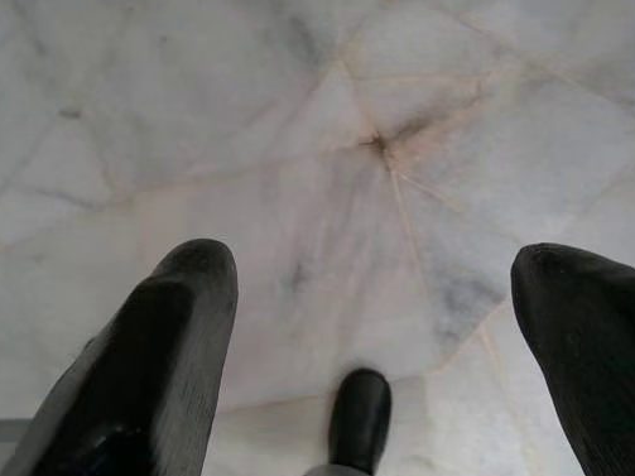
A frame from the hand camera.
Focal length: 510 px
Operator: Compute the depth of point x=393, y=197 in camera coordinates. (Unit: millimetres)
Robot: Maybe 691 millimetres.
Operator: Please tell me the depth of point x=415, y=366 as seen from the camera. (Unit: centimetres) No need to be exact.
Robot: Depth: 66 centimetres.
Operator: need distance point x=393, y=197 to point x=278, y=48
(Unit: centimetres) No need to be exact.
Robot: Close to 28 centimetres.
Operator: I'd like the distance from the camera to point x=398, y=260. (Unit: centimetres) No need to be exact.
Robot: Around 68 centimetres.
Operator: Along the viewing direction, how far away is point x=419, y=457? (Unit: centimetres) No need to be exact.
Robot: 64 centimetres.
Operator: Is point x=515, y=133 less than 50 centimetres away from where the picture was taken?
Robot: No
